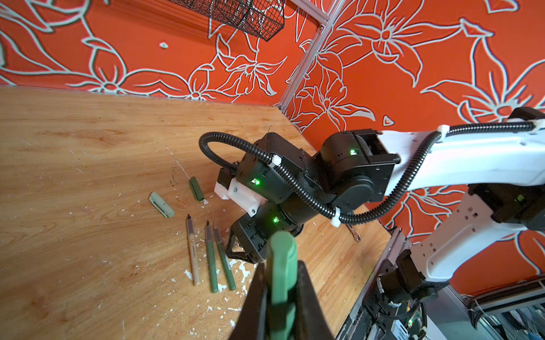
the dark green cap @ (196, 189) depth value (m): 0.42
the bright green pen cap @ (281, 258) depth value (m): 0.06
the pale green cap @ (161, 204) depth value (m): 0.36
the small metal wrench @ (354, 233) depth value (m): 0.59
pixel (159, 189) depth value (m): 0.39
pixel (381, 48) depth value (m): 0.69
